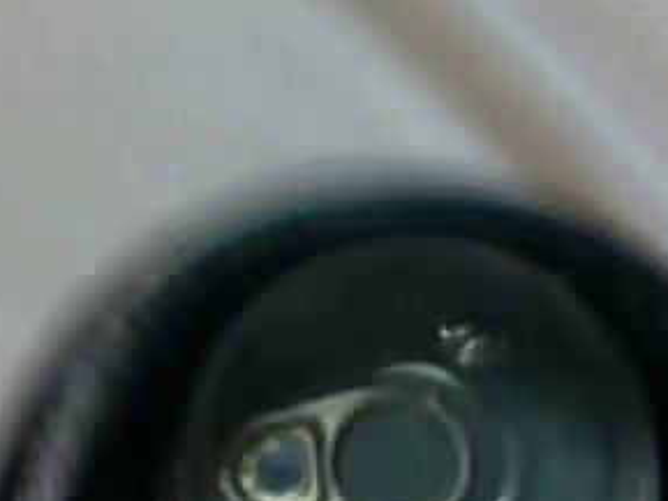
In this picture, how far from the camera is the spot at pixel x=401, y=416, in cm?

19.7

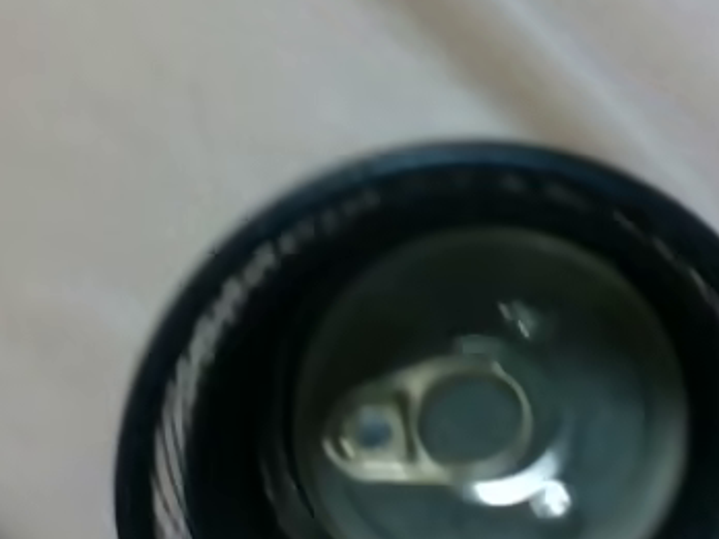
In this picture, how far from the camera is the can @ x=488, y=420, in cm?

21.4

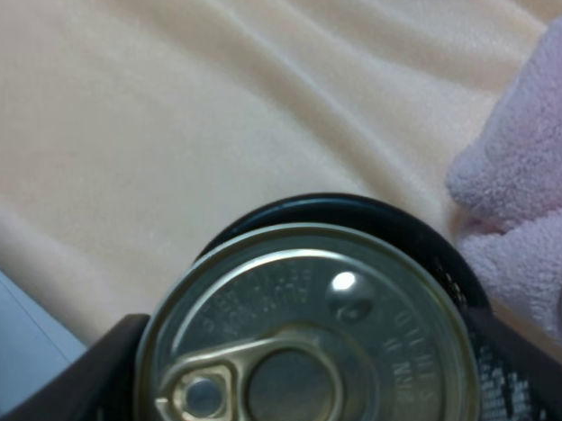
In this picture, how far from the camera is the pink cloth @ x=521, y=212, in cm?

16.2

